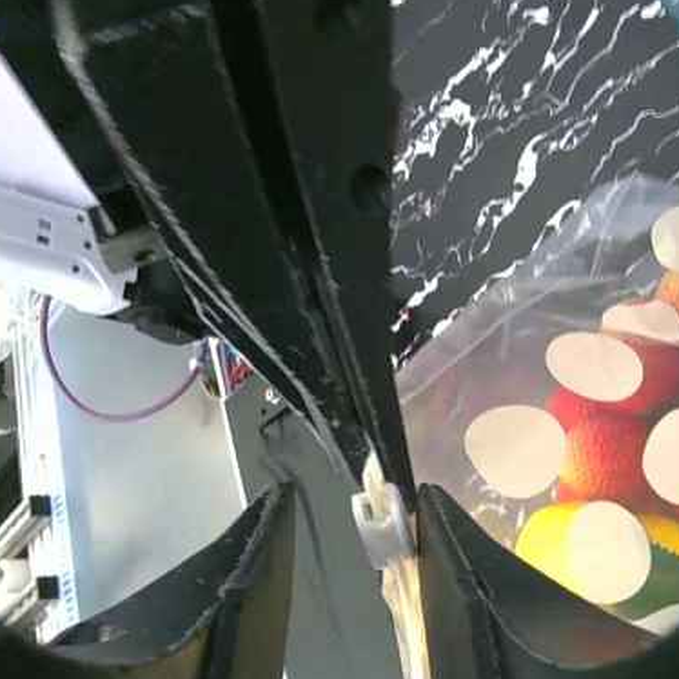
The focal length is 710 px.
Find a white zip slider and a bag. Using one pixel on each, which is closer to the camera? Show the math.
White zip slider: pixel (385, 523), depth ≈ 16.2 cm
Bag: pixel (667, 396), depth ≈ 21.4 cm
Comparison: 16.2 < 21.4
Closer: white zip slider
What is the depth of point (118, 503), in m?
0.776
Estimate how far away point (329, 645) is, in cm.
52.3
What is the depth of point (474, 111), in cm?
49.0
